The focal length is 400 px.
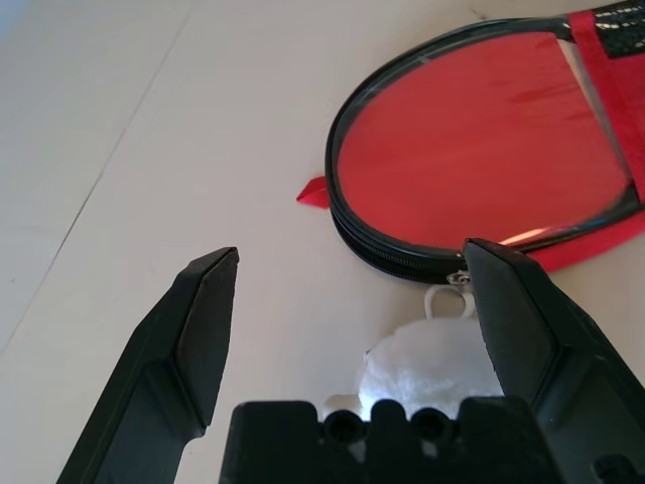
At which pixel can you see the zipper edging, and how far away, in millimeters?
(392, 258), 227 millimeters

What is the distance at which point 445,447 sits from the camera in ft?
0.18

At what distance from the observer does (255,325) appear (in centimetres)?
25.3

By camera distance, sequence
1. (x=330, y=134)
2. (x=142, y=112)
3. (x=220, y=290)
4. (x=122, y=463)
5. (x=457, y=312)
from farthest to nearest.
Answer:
(x=142, y=112)
(x=330, y=134)
(x=457, y=312)
(x=220, y=290)
(x=122, y=463)

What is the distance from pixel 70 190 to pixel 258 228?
260mm

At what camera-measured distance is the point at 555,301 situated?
83 mm

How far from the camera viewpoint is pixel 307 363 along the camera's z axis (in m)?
0.23

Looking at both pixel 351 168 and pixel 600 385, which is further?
pixel 351 168

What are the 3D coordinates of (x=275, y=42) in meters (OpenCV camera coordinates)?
(-0.046, -0.197, 0.390)

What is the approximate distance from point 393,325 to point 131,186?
289mm

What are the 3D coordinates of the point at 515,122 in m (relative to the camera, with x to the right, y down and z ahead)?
(0.116, -0.072, 0.238)

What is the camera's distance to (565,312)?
8.0cm

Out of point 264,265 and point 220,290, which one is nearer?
point 220,290

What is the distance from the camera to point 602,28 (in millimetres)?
235

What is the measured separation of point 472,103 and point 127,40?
48.8cm

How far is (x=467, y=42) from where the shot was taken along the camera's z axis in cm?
27.3

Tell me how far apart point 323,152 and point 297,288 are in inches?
4.23

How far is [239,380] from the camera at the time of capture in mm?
240
